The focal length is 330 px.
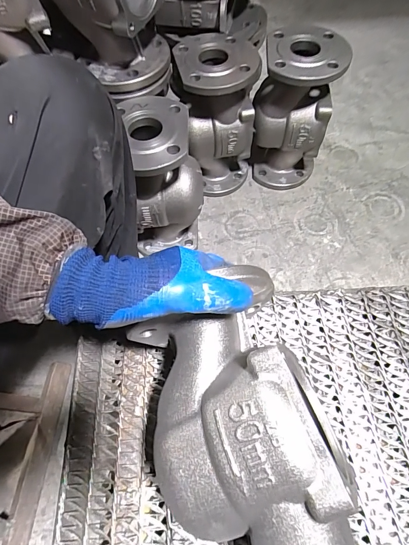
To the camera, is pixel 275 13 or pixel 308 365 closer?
pixel 308 365

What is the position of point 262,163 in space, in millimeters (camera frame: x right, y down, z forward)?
(135, -253, 769)

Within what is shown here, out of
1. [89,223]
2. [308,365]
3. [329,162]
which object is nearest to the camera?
[89,223]

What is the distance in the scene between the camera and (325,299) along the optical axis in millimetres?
439

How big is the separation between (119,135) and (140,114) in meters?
0.222

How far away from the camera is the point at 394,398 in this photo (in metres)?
0.386

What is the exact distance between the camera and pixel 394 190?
0.748 meters

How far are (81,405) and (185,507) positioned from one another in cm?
19.4

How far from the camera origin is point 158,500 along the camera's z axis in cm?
34.7

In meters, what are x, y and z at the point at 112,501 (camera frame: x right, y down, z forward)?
(-0.096, 0.240, 0.346)

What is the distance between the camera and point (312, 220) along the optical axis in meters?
0.727

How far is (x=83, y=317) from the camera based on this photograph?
0.832 feet

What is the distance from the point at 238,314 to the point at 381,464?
0.755 feet

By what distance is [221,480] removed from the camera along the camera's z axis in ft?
0.778

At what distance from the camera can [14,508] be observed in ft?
1.608

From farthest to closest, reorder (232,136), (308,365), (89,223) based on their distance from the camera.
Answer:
(232,136) > (308,365) > (89,223)

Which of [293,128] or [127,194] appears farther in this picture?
[293,128]

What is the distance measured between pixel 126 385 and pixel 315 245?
0.486 meters

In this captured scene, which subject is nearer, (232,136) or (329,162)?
(232,136)

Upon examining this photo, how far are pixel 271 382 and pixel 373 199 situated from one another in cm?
64.2

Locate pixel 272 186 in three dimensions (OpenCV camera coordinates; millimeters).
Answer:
(156, -198, 759)

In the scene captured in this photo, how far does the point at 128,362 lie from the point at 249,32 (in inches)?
24.88

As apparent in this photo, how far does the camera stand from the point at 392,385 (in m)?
0.393
